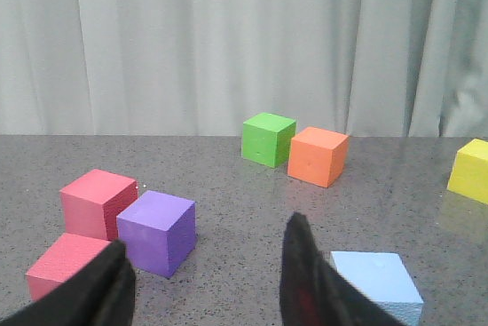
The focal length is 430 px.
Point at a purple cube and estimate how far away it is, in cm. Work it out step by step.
Pixel: (156, 226)
Opposite edges: (146, 270), (165, 193)
Apparent size = √((165 − 146)² + (270 − 193)²) = 79 px
Actual size ≈ 8.4 cm
Depth = focal length × actual size / apparent size = 430 × 8.4 / 79 = 45.7 cm
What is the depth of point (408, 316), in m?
0.35
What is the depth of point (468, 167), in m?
0.58
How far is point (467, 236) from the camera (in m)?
0.51
